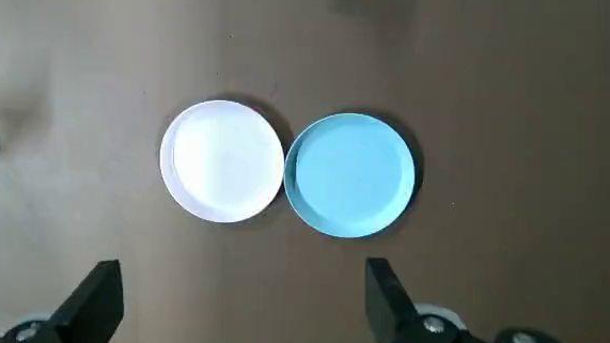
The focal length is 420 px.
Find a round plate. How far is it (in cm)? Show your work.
Pixel: (221, 157)
Edge pixels: (160, 161), (283, 161)
Span in the image = 283 - 160 = 123 px
Physical span ≈ 18.2 cm
Distance = focal length * physical span / span in the image = 420 * 18.2 / 123 = 62.1 cm
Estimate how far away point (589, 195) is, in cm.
57.2
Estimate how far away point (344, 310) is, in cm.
64.0
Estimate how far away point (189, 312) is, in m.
0.670
